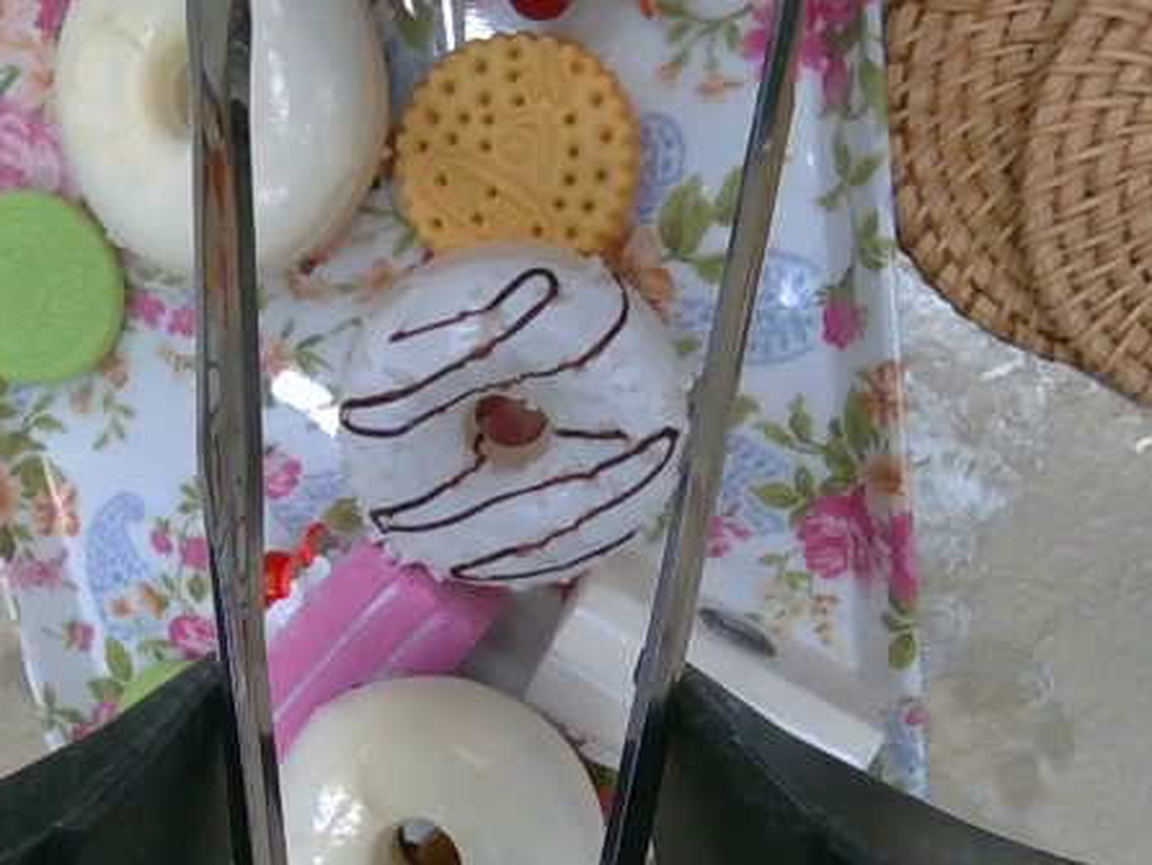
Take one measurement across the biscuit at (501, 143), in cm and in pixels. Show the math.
True size ≈ 4.8 cm
Opposite edges: (396, 139), (639, 150)
Size in the image = √((639 − 396)² + (150 − 139)²) = 243 px
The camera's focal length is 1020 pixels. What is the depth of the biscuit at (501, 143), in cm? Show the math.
Depth = focal length × true size / size in the image = 1020 × 4.8 / 243 = 20.1 cm
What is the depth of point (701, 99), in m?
0.195
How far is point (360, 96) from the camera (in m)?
0.188
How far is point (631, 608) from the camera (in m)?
0.199
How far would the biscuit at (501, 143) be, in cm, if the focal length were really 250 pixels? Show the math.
Depth = focal length × true size / size in the image = 250 × 4.8 / 243 = 4.9 cm
